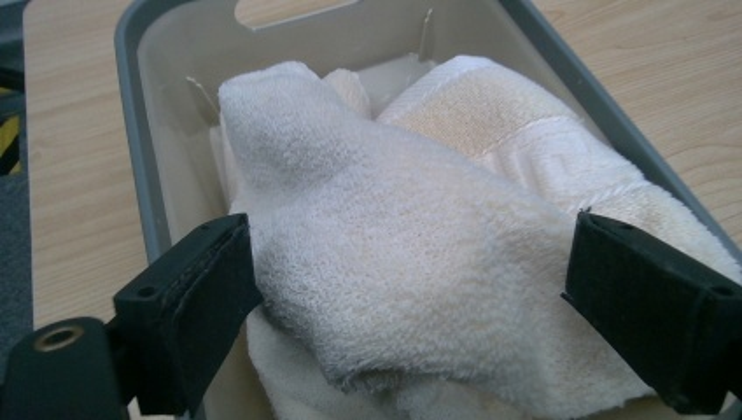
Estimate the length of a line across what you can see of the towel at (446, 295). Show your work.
Physical size ≈ 14.0 cm
Endpoints: (244, 185), (631, 396)
Apparent size = √((631 − 244)² + (396 − 185)²) = 441 px
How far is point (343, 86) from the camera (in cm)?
21.7
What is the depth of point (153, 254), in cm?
13.0
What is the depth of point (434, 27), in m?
0.26
